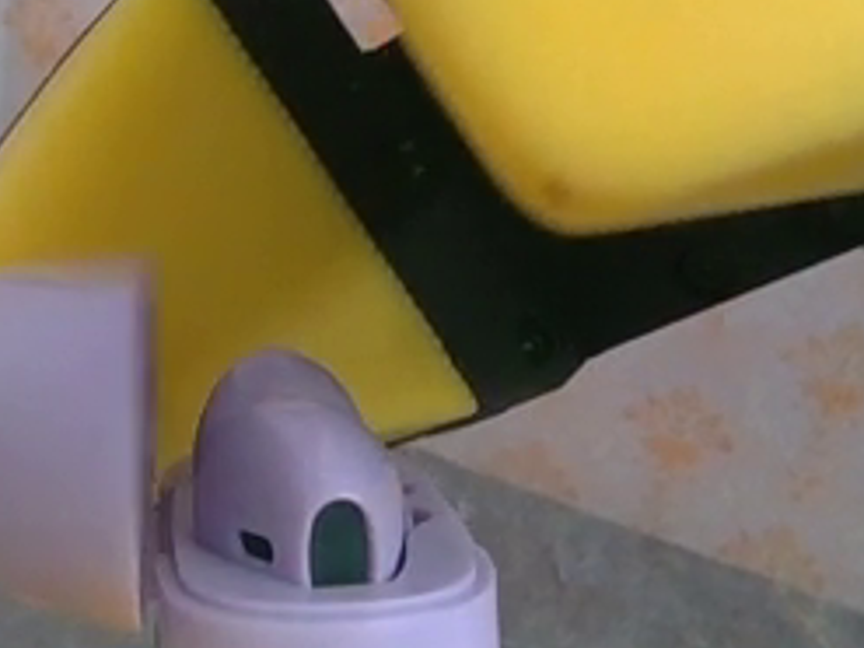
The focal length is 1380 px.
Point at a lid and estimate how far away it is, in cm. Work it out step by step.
Position in the image: (19, 404)
Opposite edges: (17, 274), (17, 597)
Size in pixels = 597 − 274 = 323 px
True size ≈ 1.9 cm
Depth = focal length × true size / size in pixels = 1380 × 1.9 / 323 = 8.1 cm
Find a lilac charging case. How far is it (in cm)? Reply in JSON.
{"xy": [313, 590], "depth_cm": 7.6}
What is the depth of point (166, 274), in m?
0.13
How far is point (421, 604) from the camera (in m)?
0.07
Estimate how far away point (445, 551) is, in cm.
8.0
